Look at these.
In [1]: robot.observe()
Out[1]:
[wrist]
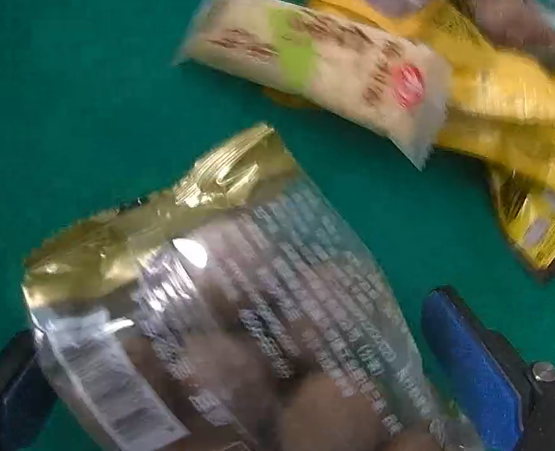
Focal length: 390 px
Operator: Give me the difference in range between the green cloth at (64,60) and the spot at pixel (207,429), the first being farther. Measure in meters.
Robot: 0.066 metres
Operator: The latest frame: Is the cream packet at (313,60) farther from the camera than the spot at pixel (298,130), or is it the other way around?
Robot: the spot at pixel (298,130)
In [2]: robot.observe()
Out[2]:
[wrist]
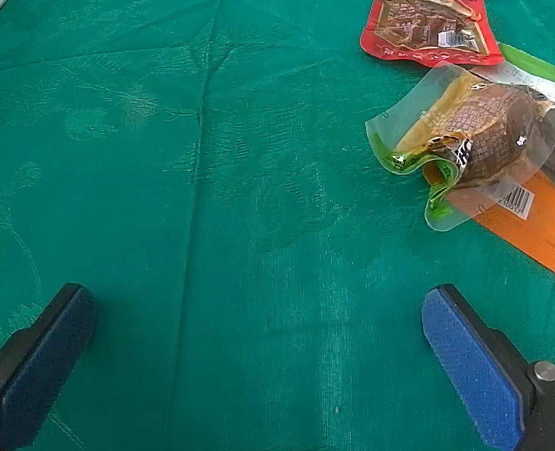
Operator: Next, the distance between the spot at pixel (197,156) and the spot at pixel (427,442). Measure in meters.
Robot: 0.126 metres
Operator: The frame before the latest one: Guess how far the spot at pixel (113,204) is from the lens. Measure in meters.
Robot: 0.123 metres
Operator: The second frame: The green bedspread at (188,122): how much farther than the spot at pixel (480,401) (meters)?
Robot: 0.074 metres
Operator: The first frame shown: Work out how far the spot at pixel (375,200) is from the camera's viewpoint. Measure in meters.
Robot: 0.141 metres
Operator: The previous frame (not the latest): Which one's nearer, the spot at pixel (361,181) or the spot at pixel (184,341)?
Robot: the spot at pixel (184,341)
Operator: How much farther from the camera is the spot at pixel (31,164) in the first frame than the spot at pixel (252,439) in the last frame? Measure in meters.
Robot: 0.025 metres
